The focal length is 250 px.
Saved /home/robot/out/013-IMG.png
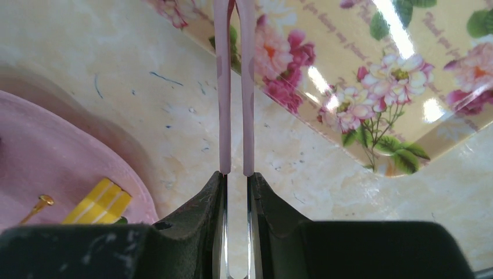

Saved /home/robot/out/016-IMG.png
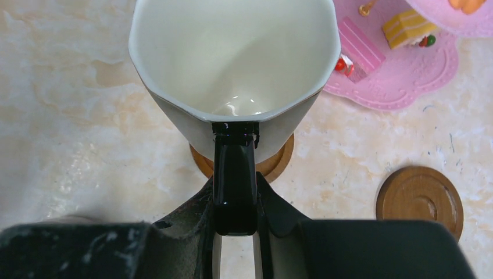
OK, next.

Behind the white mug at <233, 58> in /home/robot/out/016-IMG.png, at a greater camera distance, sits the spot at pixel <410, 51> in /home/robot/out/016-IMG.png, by 164 millimeters.
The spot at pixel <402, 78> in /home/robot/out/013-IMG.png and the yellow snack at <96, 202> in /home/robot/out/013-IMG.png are 249 millimeters apart.
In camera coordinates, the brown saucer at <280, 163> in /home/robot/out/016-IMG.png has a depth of 267 millimeters.
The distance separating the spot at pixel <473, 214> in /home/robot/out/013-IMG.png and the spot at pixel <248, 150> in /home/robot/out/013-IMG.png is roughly 212 millimeters.
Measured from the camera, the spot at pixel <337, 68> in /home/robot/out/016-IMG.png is 279 millimeters away.
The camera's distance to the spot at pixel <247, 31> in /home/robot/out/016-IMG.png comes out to 140 millimeters.
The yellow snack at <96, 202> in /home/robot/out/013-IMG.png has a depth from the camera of 212 millimeters.
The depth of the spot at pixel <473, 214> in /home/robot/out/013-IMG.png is 213 millimeters.
